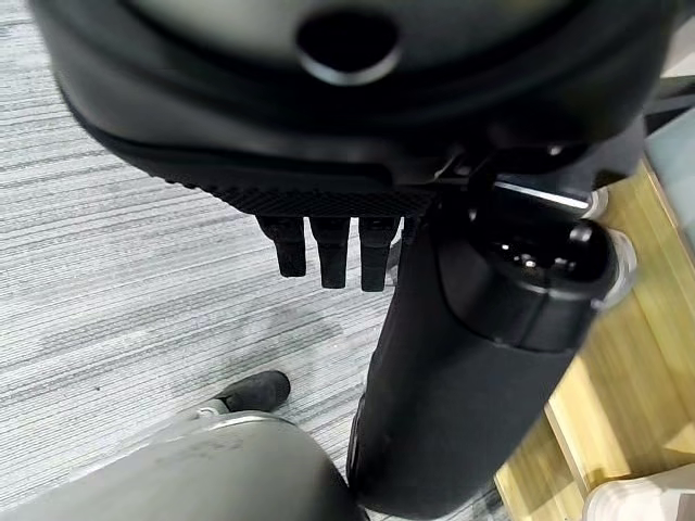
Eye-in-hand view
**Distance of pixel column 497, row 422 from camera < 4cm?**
No

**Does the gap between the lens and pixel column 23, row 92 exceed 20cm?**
Yes

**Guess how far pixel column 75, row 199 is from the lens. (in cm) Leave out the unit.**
51.0

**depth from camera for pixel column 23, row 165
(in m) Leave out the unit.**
0.497

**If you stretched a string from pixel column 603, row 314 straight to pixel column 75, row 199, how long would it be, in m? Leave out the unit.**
0.780

